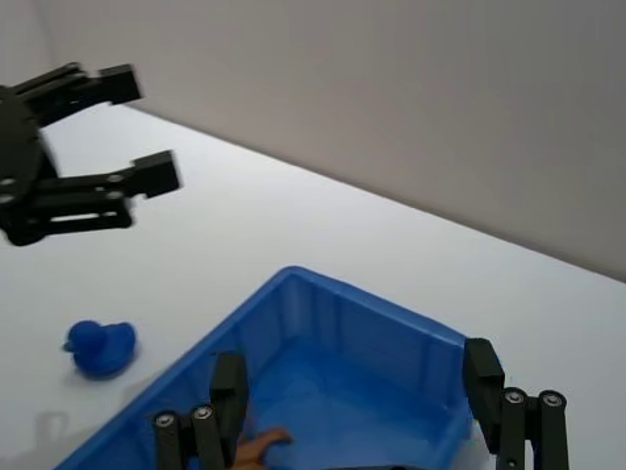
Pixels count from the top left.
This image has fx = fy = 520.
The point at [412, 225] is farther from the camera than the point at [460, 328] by 115 mm.
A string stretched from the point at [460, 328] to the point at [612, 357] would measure 124 mm.
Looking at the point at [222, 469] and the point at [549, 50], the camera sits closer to the point at [222, 469].
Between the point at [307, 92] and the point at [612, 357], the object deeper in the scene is the point at [307, 92].
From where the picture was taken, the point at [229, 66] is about 683 mm away.
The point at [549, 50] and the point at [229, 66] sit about 405 mm from each other.
